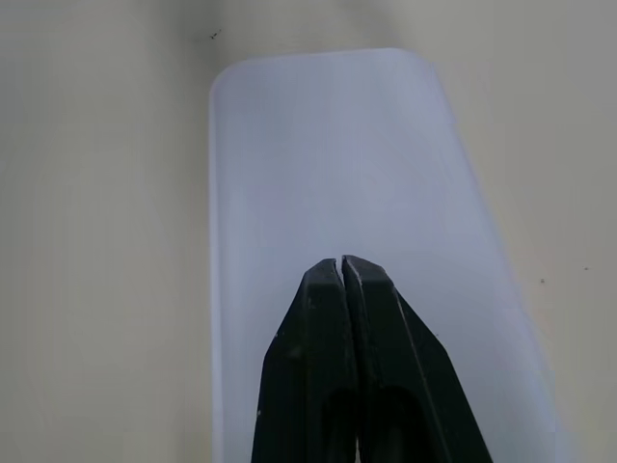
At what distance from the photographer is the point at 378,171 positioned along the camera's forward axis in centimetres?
12.0

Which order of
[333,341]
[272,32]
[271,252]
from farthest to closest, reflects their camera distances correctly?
[272,32] → [271,252] → [333,341]

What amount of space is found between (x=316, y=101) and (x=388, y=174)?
0.125ft

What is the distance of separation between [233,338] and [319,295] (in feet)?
0.115

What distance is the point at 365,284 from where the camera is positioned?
7.4cm

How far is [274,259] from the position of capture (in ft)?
0.348

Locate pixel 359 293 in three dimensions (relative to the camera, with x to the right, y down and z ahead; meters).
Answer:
(0.011, 0.012, 0.073)

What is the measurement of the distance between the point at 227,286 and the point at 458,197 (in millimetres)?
76

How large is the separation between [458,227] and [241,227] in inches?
2.55

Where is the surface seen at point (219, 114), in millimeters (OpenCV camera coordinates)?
(-30, -43, 135)

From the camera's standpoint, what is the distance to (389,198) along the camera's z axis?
116 mm

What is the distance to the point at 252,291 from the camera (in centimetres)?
10.2

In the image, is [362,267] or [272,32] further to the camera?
[272,32]

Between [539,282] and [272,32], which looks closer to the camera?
[539,282]

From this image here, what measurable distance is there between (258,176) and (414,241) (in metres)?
0.051

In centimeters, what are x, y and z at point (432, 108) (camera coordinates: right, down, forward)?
(4.6, -4.5, 13.5)

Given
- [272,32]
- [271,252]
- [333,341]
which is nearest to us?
[333,341]

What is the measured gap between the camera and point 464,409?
5.8cm

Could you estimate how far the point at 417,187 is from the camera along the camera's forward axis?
118mm

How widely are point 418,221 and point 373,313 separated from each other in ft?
0.176

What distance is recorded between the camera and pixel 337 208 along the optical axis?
11.3cm

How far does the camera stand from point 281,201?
0.373 ft

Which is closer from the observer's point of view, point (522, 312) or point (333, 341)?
point (333, 341)
